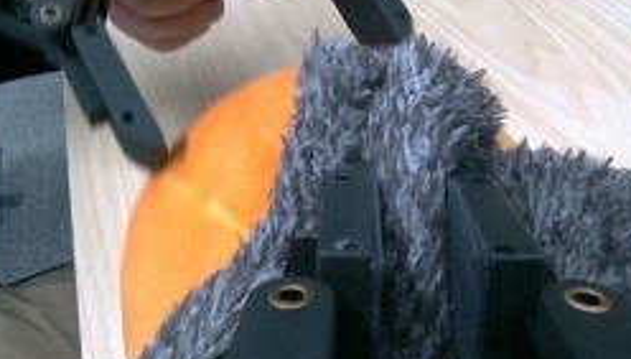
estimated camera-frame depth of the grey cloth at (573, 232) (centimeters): 9
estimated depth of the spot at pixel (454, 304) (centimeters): 8
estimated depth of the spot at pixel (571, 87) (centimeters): 26
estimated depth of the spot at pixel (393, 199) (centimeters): 9
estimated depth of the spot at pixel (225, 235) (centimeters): 12
